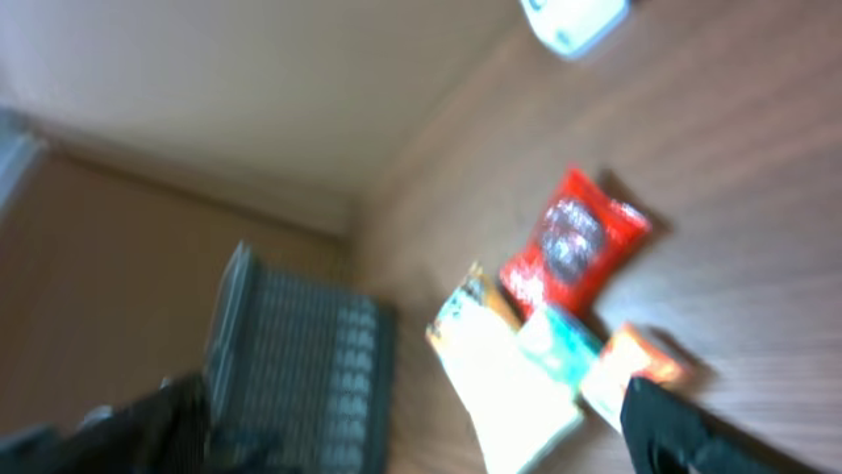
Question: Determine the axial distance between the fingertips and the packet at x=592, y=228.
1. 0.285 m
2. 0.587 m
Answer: 1

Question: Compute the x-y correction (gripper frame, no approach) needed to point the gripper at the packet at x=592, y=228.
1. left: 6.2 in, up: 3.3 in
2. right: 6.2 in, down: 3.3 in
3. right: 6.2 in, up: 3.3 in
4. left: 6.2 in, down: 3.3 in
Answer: 2

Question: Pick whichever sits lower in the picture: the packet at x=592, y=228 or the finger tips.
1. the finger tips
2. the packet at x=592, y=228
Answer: 1

